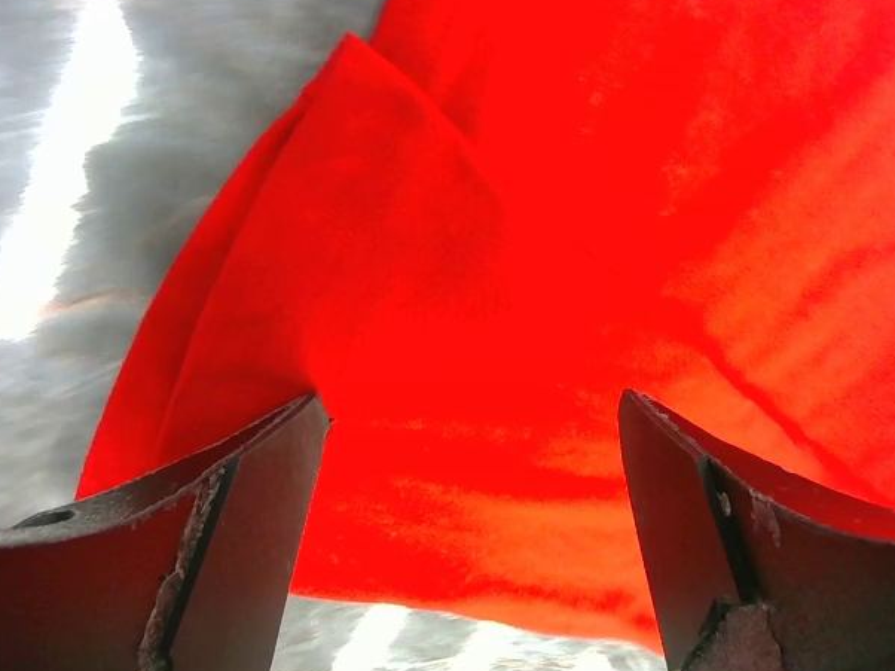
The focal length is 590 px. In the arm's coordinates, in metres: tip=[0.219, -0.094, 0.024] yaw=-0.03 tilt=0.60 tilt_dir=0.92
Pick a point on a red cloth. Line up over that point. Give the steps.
Red cloth: pixel (546, 200)
Where the gripper would land: (448, 386)
Offset right in the picture ≈ 0.028 m
Offset up in the picture ≈ 0.050 m
Picture right, in the arm's axes = (cos(yaw), sin(yaw)) = (cos(-0.03), sin(-0.03)) = (1.000, -0.030)
Picture up, in the arm's axes = (-sin(yaw), cos(yaw)) = (0.030, 1.000)
Move = offset right × picture right + offset up × picture up = 0.028 × (1.000, -0.030) + 0.050 × (0.030, 1.000) = (0.030, 0.049) m
Goal = tip + move = (0.219, -0.094) + (0.030, 0.049) = (0.249, -0.045) m
Distance to move = √(0.030² + 0.049²) = 0.057 m
Lined up already (within 0.02 m)? 0.057 ≥ 0.02, so no
